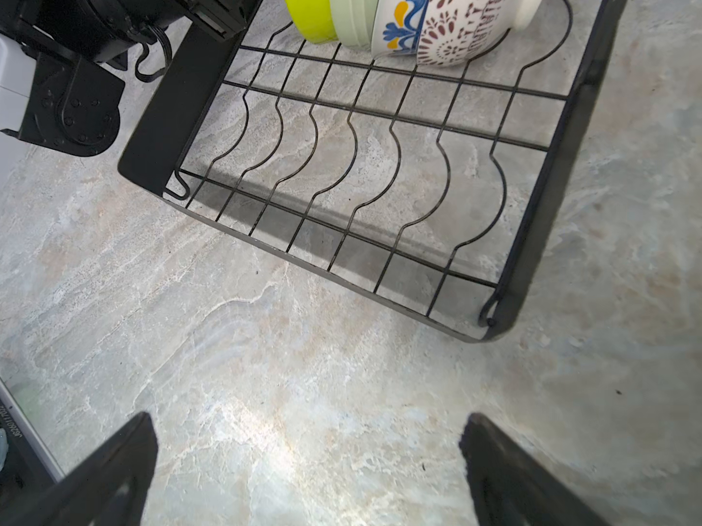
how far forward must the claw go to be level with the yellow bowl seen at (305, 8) ~20.3 cm
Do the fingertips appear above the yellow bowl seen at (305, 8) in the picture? no
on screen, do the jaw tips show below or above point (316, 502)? above
